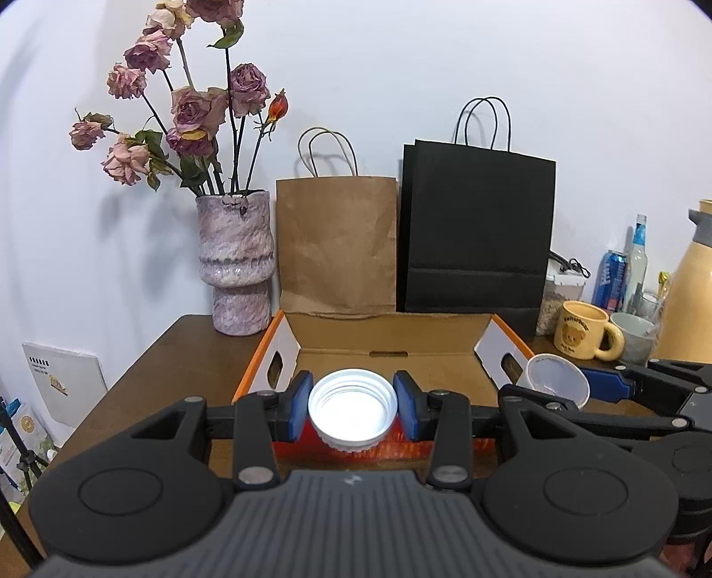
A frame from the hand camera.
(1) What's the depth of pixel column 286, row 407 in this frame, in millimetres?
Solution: The camera is 110 mm from pixel column 286, row 407.
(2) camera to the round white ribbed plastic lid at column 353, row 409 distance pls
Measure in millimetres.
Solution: The round white ribbed plastic lid at column 353, row 409 sits about 138 mm away.
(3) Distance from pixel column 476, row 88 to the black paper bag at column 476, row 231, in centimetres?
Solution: roughly 29.5 cm
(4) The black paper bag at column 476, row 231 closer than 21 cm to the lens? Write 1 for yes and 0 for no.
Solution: 0
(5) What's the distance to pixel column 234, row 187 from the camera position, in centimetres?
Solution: I'd estimate 45.9 cm.
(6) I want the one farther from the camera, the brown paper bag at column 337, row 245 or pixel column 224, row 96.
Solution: It's the brown paper bag at column 337, row 245.
